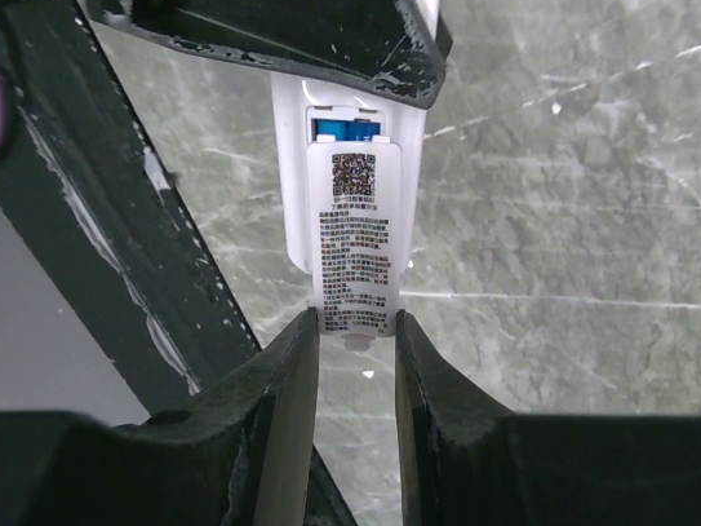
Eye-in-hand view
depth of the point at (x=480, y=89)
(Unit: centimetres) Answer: 31.3
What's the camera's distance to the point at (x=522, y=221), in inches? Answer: 13.9
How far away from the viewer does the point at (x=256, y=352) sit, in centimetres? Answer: 41.2
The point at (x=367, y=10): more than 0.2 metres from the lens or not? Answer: No.
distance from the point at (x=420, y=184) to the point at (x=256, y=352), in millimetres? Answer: 188
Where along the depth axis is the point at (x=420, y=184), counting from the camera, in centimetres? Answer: 34.3
